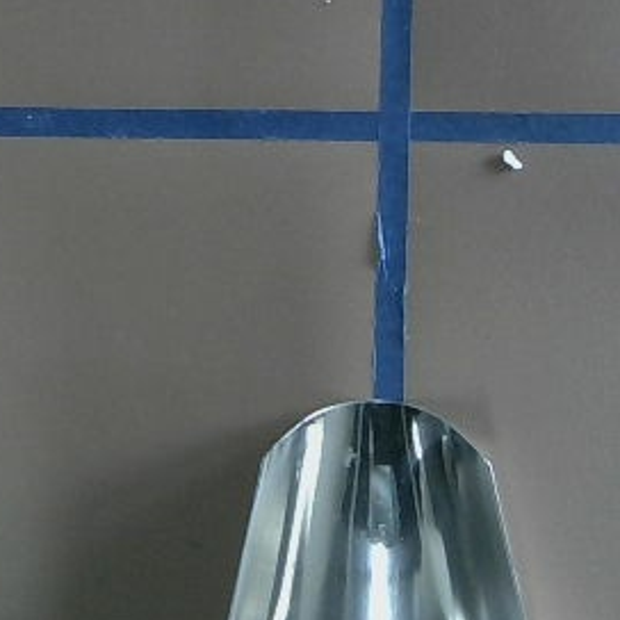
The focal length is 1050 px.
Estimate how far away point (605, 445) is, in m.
0.334
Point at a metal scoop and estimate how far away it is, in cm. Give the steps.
Pixel: (379, 589)
Opposite edges: (242, 552), (507, 552)
Apparent size = 507 - 242 = 265 px
Real size ≈ 8.0 cm
Depth = focal length * real size / apparent size = 1050 * 8.0 / 265 = 31.7 cm
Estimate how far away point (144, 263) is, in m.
0.350
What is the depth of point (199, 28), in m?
0.352
